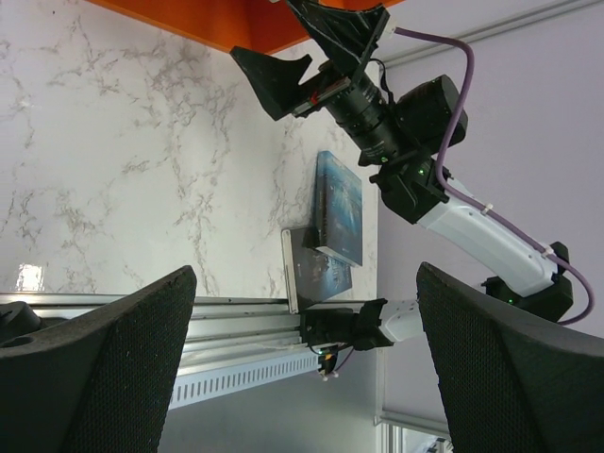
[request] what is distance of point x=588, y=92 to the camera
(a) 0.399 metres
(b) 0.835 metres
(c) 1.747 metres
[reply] (b)
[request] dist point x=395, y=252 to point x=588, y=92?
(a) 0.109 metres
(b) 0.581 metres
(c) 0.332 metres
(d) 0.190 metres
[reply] (b)
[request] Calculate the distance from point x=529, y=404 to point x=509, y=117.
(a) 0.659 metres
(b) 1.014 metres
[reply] (b)
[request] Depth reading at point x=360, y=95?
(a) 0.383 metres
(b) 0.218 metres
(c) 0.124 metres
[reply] (a)
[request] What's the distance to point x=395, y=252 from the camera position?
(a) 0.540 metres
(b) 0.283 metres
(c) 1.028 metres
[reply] (c)
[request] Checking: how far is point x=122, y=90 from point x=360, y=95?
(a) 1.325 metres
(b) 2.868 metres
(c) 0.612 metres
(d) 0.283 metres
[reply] (d)
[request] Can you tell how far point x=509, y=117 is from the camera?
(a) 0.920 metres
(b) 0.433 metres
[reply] (a)
